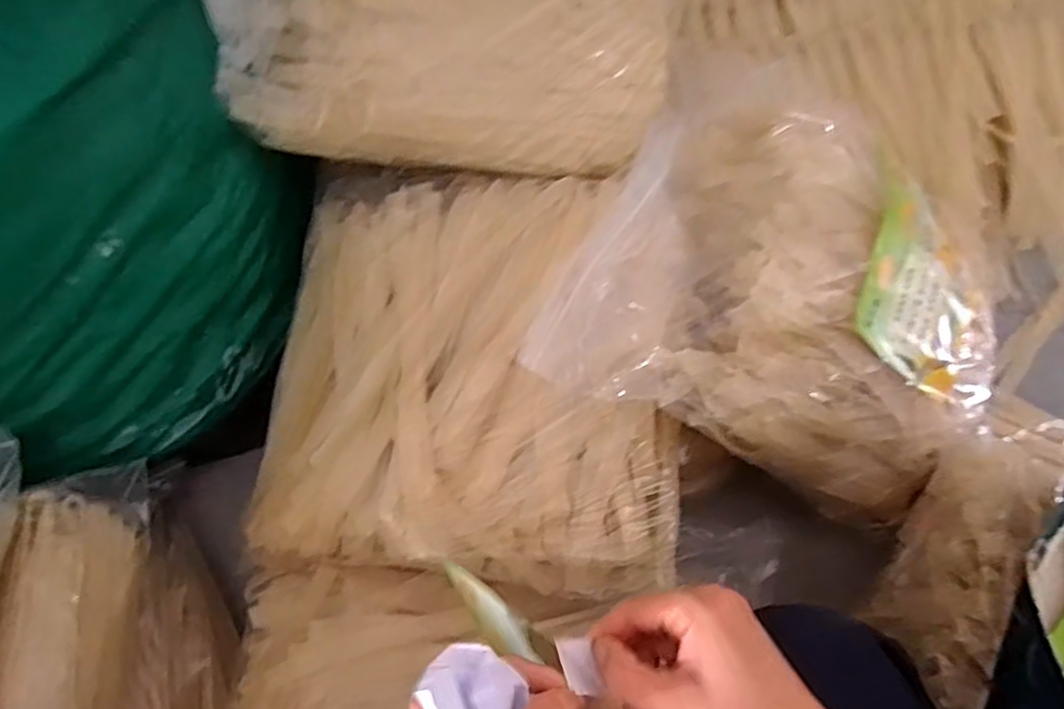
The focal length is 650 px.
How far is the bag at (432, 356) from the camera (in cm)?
56.9
